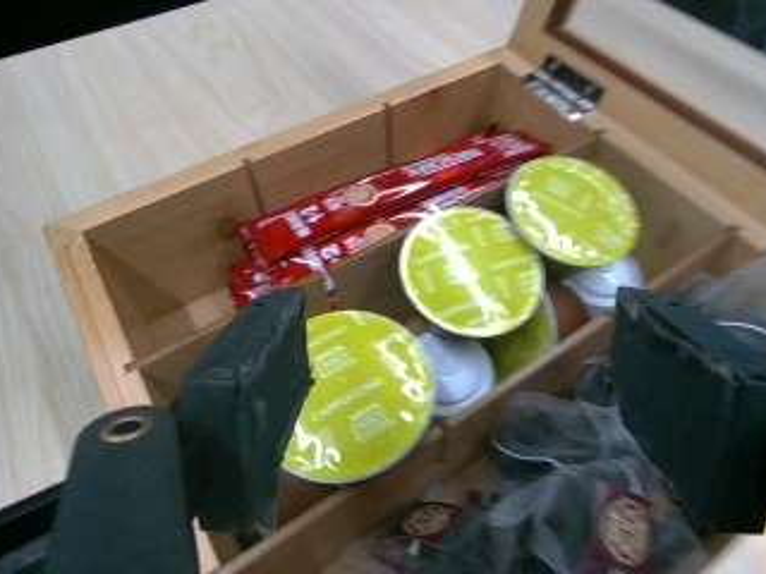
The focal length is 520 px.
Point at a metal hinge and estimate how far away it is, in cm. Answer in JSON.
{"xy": [556, 82], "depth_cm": 25.3}
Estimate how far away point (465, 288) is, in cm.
18.5
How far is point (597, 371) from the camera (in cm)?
20.4
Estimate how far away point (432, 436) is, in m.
0.149
